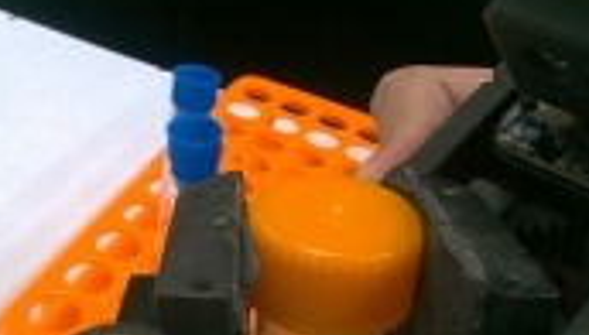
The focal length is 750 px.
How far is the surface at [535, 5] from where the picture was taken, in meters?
0.12 m.

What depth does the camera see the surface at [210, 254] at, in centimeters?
8 cm.

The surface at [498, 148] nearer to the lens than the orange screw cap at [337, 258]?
Nope.

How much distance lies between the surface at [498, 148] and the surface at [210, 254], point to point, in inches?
3 in.

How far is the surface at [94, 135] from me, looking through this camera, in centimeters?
43 cm.

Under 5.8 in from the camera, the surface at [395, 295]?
Yep.

